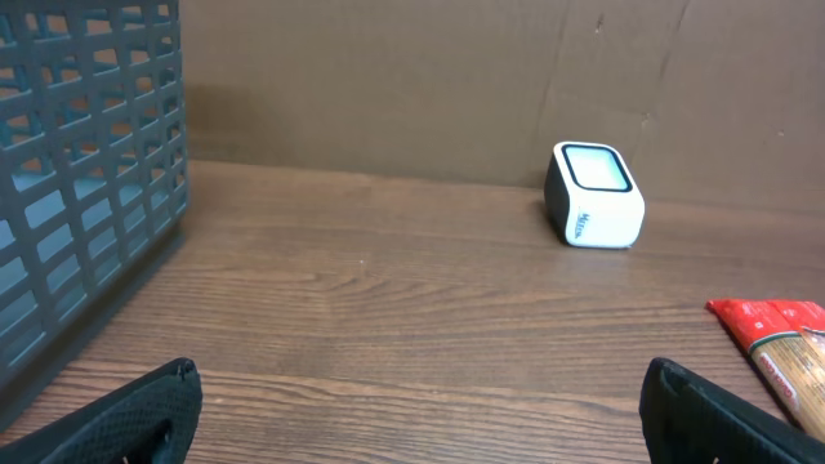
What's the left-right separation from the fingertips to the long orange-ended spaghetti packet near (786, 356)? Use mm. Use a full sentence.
Relative to the jaws, the side-to-side position of the long orange-ended spaghetti packet near (786, 356) is 287 mm right.
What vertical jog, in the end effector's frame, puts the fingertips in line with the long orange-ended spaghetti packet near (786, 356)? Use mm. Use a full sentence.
For the arm to point straight at the long orange-ended spaghetti packet near (786, 356), its up/down shift in gripper coordinates is 152 mm down.
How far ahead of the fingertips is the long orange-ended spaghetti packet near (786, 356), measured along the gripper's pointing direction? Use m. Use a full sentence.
The along-axis distance from the fingertips to the long orange-ended spaghetti packet near (786, 356) works out to 0.174 m.
